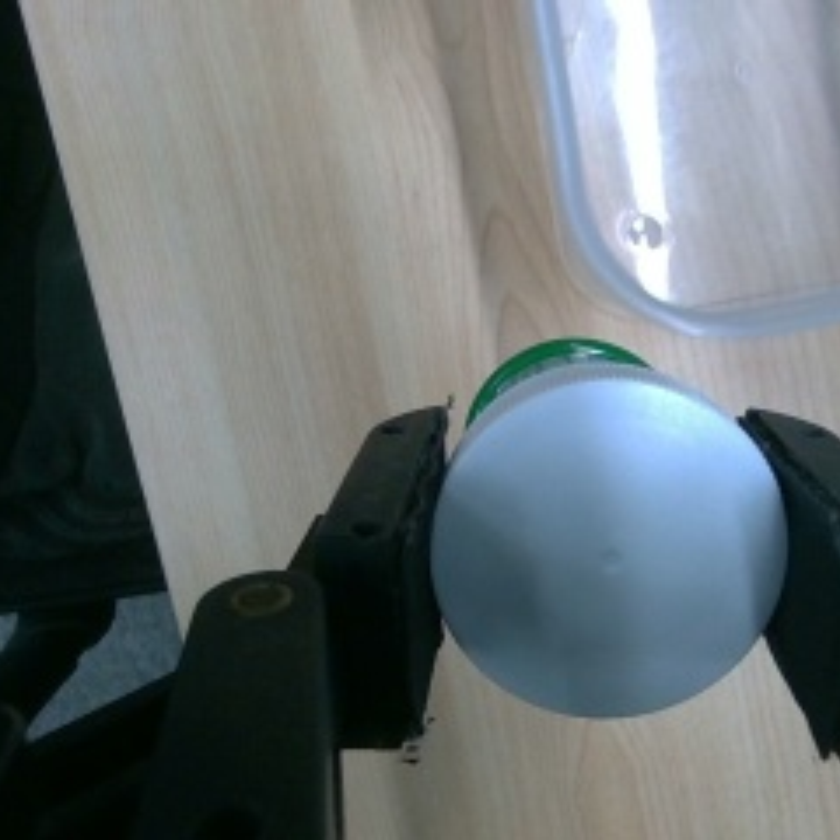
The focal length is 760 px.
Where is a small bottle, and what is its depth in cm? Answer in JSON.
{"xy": [610, 547], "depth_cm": 8.4}
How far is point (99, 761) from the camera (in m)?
0.064
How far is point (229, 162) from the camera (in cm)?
24.4
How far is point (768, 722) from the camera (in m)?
0.268
